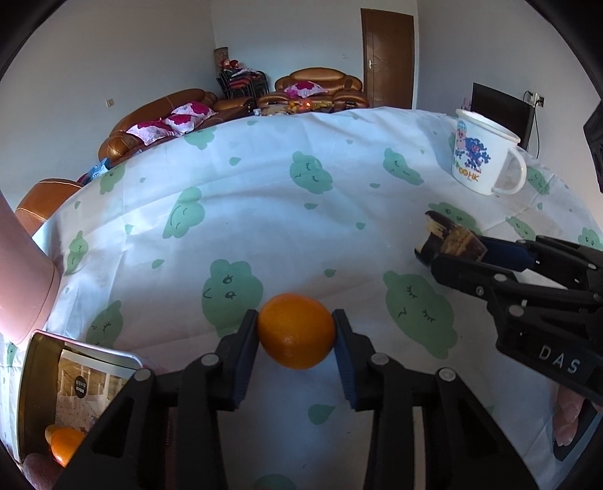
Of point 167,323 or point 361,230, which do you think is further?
point 361,230

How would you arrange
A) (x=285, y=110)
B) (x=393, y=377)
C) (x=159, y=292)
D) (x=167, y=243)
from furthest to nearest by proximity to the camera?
(x=285, y=110) → (x=167, y=243) → (x=159, y=292) → (x=393, y=377)

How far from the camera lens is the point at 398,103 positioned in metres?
3.023

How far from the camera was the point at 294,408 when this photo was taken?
0.101 meters

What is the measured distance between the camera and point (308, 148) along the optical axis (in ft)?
0.833

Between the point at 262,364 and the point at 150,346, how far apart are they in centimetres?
8.0

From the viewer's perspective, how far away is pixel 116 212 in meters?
0.212

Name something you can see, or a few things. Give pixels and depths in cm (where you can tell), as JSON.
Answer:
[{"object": "orange", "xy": [296, 330], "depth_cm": 9.6}, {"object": "white printed mug", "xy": [478, 158], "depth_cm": 19.5}, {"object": "shiny tray", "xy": [37, 377]}, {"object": "cloud-print tablecloth", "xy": [264, 212], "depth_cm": 20.8}]

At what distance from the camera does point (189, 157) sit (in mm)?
233

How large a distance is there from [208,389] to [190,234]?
0.170 m

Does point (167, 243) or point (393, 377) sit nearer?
point (393, 377)

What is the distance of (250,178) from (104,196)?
0.196 meters

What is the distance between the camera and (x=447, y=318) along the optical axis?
124 millimetres

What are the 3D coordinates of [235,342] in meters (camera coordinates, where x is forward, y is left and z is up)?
(0.088, 0.024, -0.035)

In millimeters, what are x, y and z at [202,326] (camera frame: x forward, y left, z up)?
(137, 61, -45)

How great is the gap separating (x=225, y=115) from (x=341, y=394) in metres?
2.925

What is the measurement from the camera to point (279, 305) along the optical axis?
0.105m

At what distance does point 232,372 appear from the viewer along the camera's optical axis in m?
0.071
